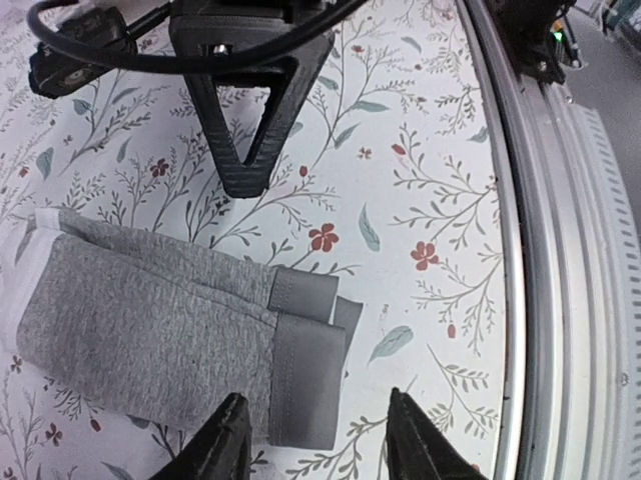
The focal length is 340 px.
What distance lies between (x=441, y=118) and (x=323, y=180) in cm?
11.5

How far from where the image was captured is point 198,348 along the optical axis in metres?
0.153

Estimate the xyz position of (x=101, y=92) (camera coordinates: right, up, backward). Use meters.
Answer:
(-0.191, 0.127, -0.243)

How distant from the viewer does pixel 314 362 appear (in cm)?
14.8

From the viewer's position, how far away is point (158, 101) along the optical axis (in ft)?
0.785

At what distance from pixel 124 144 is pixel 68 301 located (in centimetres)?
12.6

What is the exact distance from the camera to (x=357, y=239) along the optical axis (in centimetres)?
20.4

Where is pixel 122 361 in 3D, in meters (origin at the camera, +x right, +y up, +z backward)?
(-0.101, -0.065, -0.149)

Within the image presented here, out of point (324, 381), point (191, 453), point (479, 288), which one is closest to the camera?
point (191, 453)

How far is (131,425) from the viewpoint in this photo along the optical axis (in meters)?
0.152

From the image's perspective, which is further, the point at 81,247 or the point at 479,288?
the point at 479,288

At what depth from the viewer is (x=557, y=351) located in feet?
0.595

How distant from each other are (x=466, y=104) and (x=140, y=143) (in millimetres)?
263

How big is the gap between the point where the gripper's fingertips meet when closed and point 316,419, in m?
0.059

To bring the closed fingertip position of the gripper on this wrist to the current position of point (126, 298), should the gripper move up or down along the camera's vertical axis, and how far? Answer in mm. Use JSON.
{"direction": "up", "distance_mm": 19}

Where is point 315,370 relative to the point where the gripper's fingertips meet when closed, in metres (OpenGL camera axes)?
(-0.001, -0.010, -0.053)

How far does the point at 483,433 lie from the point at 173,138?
0.282 metres

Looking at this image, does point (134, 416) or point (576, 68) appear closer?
point (134, 416)

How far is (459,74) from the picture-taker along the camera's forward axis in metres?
0.274

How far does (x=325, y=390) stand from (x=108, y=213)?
0.176m

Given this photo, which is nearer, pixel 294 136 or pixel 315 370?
pixel 315 370

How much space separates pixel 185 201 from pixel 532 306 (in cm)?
24.9

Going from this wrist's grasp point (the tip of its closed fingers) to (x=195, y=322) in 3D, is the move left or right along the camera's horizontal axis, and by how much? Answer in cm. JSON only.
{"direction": "left", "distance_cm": 6.0}

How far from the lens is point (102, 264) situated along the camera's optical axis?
15.5 centimetres

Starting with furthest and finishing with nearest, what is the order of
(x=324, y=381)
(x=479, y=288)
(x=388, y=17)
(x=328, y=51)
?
(x=388, y=17)
(x=479, y=288)
(x=324, y=381)
(x=328, y=51)

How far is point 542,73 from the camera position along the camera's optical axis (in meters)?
0.280

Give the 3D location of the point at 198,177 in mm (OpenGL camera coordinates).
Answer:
(-78, 38, -214)
